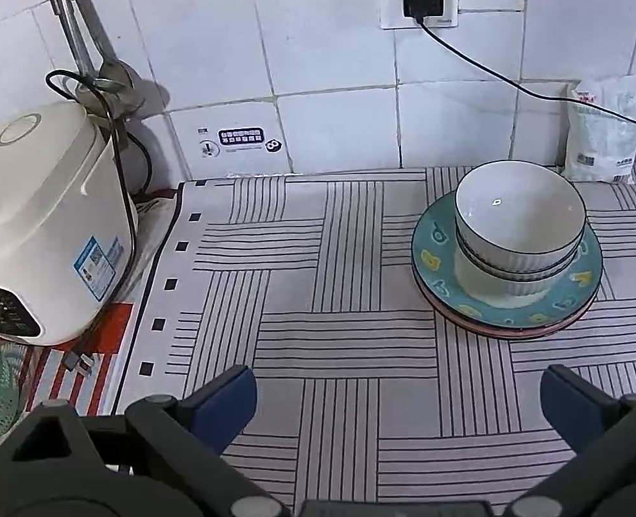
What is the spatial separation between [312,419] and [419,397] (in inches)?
3.71

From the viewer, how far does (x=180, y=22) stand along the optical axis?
0.43 metres

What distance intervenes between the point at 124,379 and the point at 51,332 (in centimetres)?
8.8

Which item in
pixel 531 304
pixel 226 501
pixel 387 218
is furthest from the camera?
pixel 387 218

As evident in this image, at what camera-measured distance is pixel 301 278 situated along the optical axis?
0.50 m

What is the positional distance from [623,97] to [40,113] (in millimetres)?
641

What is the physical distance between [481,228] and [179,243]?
0.34m

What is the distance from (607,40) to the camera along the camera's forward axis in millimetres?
406

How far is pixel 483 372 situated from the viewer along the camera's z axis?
1.310 ft

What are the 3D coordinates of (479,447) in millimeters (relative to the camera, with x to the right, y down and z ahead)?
(128, 156, 358)

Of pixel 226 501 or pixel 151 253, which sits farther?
pixel 151 253

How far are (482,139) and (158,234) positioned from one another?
40.0cm

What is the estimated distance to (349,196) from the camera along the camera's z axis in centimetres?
56.8

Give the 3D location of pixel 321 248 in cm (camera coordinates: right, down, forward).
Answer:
(0.3, -1.1, 52.4)

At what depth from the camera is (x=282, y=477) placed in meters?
0.37

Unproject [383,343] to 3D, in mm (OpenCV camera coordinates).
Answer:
(59, 77, 435)

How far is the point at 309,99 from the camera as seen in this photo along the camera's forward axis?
50.0 cm

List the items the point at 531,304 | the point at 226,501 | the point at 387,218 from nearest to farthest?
the point at 226,501 < the point at 531,304 < the point at 387,218

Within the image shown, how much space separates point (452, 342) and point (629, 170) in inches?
12.64

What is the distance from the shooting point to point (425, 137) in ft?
1.73

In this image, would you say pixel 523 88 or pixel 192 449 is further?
pixel 523 88

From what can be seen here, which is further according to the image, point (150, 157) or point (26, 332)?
point (150, 157)

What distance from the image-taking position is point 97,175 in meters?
0.42
